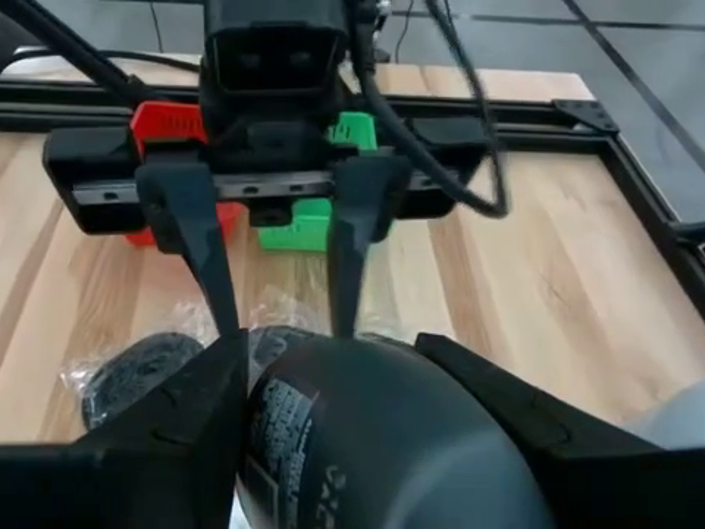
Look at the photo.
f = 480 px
Q1. What is the current distance between the fingertips and the grey oblong bottle at pixel column 360, row 443 (cm)?
A1. 4.5

